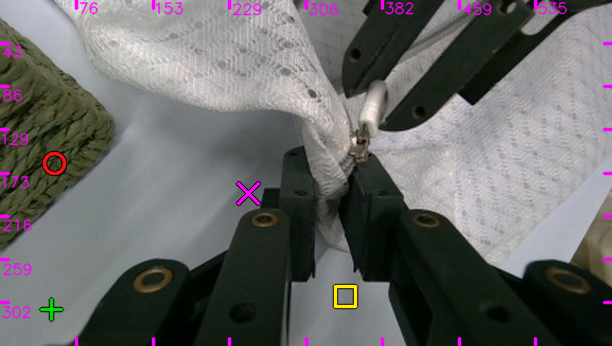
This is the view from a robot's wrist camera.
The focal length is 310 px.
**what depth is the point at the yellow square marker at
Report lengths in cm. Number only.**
10.7

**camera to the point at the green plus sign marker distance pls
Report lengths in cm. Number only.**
9.5

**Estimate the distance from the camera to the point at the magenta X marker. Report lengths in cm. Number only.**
11.0

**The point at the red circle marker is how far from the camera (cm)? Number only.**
8.9

